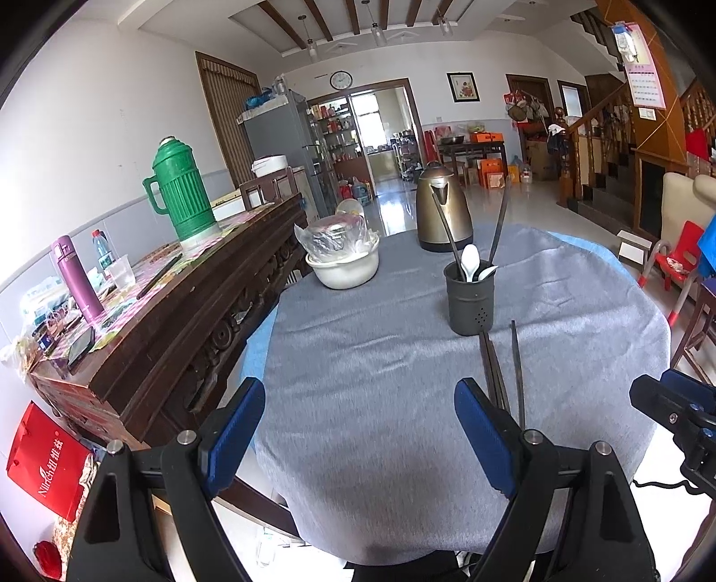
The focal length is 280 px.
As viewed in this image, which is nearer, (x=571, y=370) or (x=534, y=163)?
(x=571, y=370)

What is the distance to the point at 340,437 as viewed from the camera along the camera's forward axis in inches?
12.79

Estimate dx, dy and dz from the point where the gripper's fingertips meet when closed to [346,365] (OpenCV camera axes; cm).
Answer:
(-1.8, 5.8, 30.3)

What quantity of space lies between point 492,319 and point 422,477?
27.1 centimetres

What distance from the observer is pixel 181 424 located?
340 mm

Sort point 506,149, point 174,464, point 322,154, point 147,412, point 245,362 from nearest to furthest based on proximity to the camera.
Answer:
point 174,464, point 147,412, point 245,362, point 322,154, point 506,149

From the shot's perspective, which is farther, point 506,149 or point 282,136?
point 506,149

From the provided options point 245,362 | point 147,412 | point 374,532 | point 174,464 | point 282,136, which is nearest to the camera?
point 174,464

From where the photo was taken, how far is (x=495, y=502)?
20.1 cm

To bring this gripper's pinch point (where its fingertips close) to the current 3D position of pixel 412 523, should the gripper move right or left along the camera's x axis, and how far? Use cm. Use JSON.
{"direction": "right", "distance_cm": 5.6}

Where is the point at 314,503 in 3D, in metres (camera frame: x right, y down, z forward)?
(-0.049, 0.224, 0.252)

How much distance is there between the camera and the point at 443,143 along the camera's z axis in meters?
3.608

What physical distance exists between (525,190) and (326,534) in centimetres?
440.1

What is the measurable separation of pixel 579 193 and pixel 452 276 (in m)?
3.255

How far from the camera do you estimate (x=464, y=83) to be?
3227mm

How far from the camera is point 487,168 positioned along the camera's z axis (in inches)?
139.58

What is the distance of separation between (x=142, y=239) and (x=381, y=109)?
4.457 metres

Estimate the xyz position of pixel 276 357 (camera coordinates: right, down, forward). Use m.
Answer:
(-0.149, 0.094, 0.488)

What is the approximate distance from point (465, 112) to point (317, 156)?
2822 mm

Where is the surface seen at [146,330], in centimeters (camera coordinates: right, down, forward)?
(-30.3, 3.4, 30.8)

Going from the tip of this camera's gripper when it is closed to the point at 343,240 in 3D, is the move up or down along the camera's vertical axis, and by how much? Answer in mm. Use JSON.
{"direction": "up", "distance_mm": 181}

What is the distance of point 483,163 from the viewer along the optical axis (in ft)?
11.573

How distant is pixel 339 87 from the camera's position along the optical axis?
11.481 ft

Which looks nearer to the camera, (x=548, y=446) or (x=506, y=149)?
(x=548, y=446)

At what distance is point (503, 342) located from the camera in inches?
15.03

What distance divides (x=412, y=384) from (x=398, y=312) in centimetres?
18.1

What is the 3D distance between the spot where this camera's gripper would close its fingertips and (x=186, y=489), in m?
0.094
